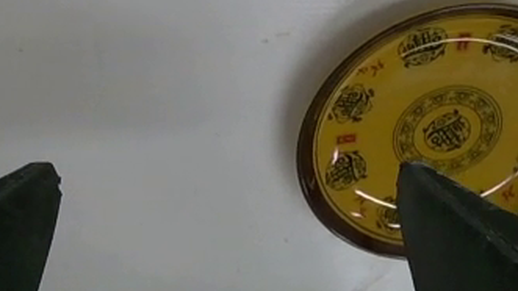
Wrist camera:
Relative to the jaws, the side-to-side position of the plate seen at 490,93 is 12.3 cm to the right.
Moving straight along its axis, the tool tip reaches the level of the plate seen at 490,93 after 10.9 cm.
